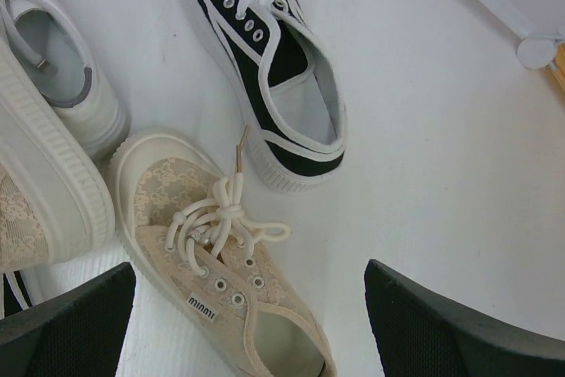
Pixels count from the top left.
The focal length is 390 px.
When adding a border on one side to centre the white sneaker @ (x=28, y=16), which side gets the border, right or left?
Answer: Left.
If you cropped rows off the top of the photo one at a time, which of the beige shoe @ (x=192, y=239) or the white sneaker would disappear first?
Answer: The white sneaker.
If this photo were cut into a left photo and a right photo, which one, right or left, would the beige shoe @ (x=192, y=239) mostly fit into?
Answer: Left.
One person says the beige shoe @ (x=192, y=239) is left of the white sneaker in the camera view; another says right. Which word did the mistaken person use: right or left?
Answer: Left.
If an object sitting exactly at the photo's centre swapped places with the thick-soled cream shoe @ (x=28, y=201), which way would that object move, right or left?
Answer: Left.
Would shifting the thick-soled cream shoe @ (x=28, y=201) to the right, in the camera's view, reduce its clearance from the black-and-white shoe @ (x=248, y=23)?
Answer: Yes.
